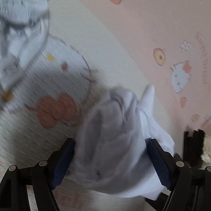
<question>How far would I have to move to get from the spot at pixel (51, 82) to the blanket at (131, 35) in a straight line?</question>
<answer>approx. 21.4 cm</answer>
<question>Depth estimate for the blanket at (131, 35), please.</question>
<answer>approx. 22.6 cm</answer>
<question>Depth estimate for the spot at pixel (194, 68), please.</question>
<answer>approx. 42.5 cm</answer>
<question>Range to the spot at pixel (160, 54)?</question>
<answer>approx. 35.6 cm</answer>
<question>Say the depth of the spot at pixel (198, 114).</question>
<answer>approx. 61.2 cm</answer>
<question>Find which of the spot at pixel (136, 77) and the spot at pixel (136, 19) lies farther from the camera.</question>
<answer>the spot at pixel (136, 19)</answer>
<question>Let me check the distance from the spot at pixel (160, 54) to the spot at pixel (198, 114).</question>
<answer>approx. 56.9 cm</answer>
